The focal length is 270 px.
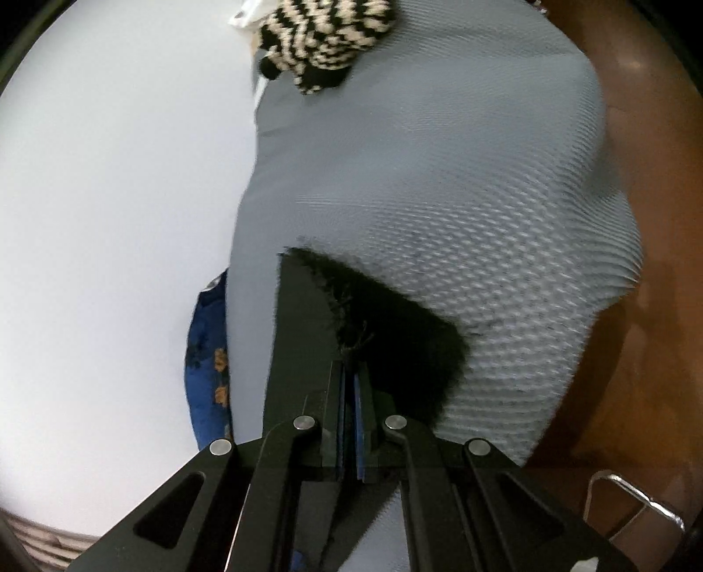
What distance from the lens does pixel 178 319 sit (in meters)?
0.592

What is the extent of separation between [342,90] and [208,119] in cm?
41.6

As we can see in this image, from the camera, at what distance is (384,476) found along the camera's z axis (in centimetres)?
6.6

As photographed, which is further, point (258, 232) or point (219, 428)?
point (219, 428)

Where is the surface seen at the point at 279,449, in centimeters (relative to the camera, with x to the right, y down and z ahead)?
(-2.0, 4.2, 6.7)

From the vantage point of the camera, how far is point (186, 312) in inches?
23.54

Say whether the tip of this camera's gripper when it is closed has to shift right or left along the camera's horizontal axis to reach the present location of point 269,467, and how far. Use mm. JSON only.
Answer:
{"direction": "left", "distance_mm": 22}

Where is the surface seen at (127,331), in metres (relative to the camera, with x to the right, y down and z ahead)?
(-0.574, 0.080, 0.527)

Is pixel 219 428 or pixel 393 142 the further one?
pixel 219 428

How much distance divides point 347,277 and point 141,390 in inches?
29.90

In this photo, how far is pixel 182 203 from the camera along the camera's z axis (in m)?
0.509

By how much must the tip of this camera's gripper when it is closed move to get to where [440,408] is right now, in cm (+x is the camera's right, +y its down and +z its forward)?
(5.1, 2.5, 1.1)

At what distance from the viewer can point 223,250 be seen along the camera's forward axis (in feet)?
1.958

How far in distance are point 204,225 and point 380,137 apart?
1.691 ft

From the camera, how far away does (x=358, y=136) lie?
216 millimetres

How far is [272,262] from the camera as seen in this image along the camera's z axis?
33.6 centimetres

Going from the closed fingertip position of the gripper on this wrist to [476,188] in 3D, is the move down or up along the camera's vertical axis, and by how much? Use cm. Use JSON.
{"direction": "up", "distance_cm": 9.7}

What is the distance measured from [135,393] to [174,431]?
7.52 inches

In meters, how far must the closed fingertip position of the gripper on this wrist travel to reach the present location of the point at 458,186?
0.118

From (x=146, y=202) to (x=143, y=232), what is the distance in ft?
0.234

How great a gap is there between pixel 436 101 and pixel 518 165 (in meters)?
0.084

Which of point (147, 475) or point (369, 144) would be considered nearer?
point (369, 144)

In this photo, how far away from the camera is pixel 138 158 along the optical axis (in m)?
0.415

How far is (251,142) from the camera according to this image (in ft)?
1.756

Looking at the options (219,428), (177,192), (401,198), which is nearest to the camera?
(401,198)

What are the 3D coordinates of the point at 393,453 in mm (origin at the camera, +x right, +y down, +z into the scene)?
(13, 45, 71)

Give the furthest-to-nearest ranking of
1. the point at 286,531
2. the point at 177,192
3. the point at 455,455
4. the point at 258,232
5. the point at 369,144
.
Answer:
the point at 177,192 → the point at 258,232 → the point at 369,144 → the point at 455,455 → the point at 286,531
